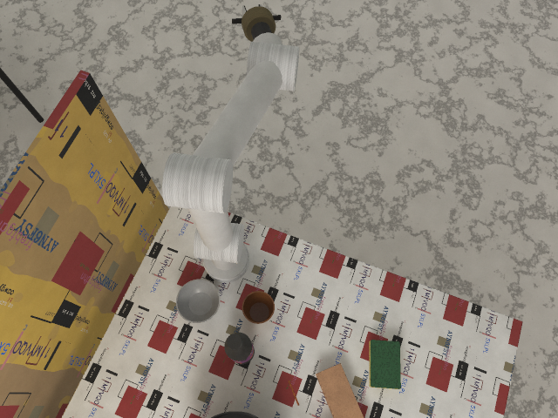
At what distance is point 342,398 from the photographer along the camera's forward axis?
3.608 feet

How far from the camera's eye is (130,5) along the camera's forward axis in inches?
101.59

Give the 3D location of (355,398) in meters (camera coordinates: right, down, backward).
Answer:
(0.178, 0.441, -1.100)

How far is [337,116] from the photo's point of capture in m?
2.322

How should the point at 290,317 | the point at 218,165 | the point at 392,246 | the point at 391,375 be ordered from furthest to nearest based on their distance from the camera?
1. the point at 392,246
2. the point at 290,317
3. the point at 391,375
4. the point at 218,165

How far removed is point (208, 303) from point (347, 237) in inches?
39.90

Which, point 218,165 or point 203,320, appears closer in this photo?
point 218,165

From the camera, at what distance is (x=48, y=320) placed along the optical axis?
3.500 ft

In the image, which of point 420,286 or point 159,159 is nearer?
point 420,286

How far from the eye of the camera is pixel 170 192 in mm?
770

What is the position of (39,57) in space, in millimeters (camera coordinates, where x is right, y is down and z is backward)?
(-1242, -789, -2452)

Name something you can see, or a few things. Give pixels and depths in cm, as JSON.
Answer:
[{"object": "sponge", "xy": [384, 364], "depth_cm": 113.0}, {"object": "cup", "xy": [258, 306], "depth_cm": 120.4}, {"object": "bowl", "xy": [198, 300], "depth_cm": 120.9}, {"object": "bottle", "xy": [239, 347], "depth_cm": 95.7}]

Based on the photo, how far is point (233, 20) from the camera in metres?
1.086

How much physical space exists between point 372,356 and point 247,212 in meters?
1.114

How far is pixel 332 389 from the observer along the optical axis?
1.107 meters

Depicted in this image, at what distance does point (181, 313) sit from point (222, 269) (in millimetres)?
146

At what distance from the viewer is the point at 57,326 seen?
111.6cm

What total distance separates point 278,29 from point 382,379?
6.472 ft
